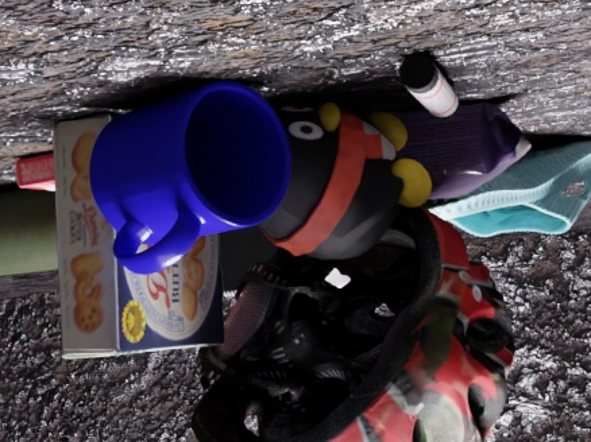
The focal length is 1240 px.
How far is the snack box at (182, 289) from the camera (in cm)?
78.9
